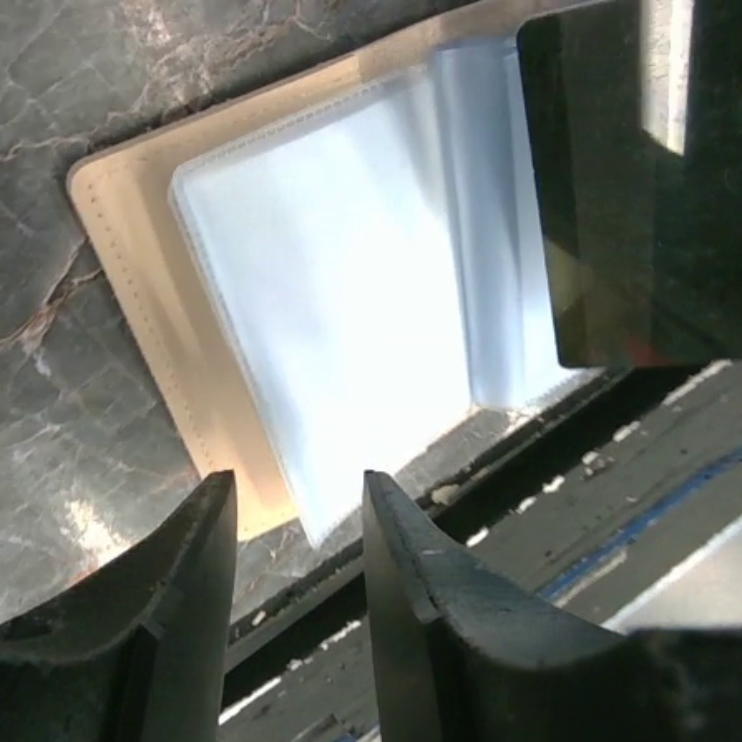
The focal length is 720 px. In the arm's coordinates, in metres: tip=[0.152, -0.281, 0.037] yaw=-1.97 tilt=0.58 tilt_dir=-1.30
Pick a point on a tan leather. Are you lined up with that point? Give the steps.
Tan leather: pixel (118, 181)
Spot straight below the gripper: (243, 423)
Gap right in the image ~ -0.023 m
Gap up in the image ~ 0.061 m
Image right, in the arm's axes = (cos(yaw), sin(yaw)) = (cos(-1.97), sin(-1.97)) = (-0.389, -0.921)
Image up, in the arm's axes = (-sin(yaw), cos(yaw)) = (0.921, -0.389)
Move = gap right * image right + gap up * image up = -0.023 * (-0.389, -0.921) + 0.061 * (0.921, -0.389) = (0.065, -0.003) m
Goal = tip + move = (0.152, -0.281) + (0.065, -0.003) = (0.217, -0.284) m
Length of the move = sqrt(0.065**2 + (-0.003)**2) = 0.065 m
Lined up (within 0.02 m)? 0.065 >= 0.02, so no
